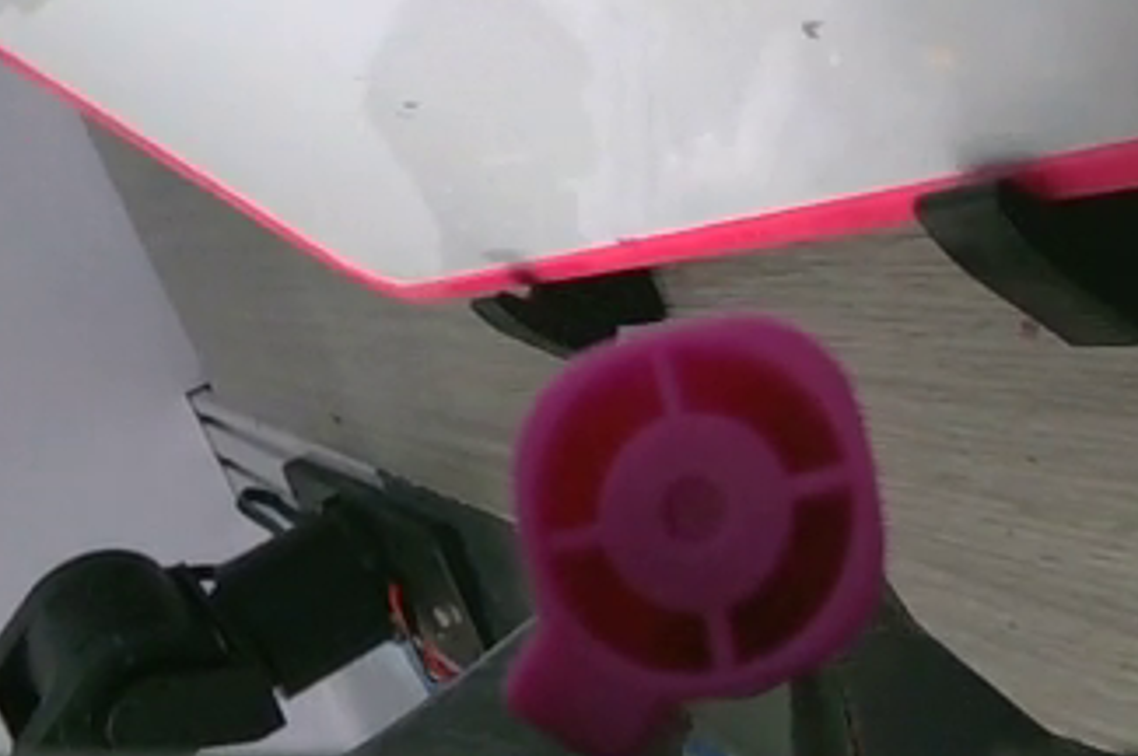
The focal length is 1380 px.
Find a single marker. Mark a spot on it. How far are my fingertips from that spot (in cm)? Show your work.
Where the fingertips would meet: pixel (739, 525), depth ~ 14.9 cm
Single marker: pixel (691, 519), depth ~ 6.9 cm
Ahead = object depth - fingertip depth = 6.9 - 14.9 = -8.0 cm
Right of the fingertips ~ -0.1 cm
Down from the fingertips ~ -1.0 cm
Total distance = sqrt(ahead**2 + right**2 + down**2) = sqrt((-8.0)**2 + (-0.1)**2 + (-1.0)**2) = 8.1 cm
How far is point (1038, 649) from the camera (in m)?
0.238
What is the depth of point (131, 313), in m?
0.779
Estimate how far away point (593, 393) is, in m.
0.069
